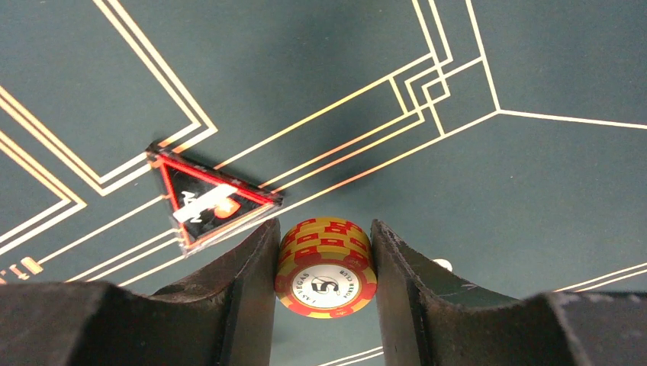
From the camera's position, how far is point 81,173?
0.170 meters

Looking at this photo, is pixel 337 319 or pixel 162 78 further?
pixel 337 319

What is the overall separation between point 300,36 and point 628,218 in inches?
8.37

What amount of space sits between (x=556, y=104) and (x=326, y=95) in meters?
0.108

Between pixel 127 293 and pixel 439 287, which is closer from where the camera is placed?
pixel 127 293

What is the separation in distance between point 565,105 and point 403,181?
83 mm

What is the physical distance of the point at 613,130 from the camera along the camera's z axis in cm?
16.2

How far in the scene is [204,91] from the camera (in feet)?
0.486

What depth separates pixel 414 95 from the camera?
15.1 cm

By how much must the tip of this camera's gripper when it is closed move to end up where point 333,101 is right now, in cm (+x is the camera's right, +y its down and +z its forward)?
(0.4, -6.6, 0.4)

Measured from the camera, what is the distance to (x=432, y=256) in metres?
0.207

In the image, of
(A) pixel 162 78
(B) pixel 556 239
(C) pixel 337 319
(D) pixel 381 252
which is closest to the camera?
(D) pixel 381 252

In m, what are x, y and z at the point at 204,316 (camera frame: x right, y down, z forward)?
(-0.022, 0.022, 0.057)

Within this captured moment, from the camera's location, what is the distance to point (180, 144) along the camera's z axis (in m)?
0.162

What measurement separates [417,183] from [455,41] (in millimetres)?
71

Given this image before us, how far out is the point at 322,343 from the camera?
0.840 ft

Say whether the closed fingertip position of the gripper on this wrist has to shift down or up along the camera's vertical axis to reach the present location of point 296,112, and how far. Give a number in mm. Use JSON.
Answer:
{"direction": "up", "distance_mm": 61}

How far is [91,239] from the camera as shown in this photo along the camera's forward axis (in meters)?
0.195

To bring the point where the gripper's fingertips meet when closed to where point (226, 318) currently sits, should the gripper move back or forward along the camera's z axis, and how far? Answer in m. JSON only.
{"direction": "back", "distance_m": 0.079}

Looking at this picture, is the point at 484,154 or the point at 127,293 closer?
the point at 127,293

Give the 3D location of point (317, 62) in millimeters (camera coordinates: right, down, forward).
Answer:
(-5, -54, 143)

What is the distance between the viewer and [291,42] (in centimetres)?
13.8

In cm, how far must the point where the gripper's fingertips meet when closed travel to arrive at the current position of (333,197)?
3.9

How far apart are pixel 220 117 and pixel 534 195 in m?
0.171

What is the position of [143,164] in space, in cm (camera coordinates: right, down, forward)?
(-9.5, -1.2, 16.8)

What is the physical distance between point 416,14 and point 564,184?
124 mm

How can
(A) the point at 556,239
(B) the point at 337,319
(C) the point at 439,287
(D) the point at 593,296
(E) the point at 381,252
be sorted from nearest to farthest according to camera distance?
1. (D) the point at 593,296
2. (C) the point at 439,287
3. (E) the point at 381,252
4. (A) the point at 556,239
5. (B) the point at 337,319
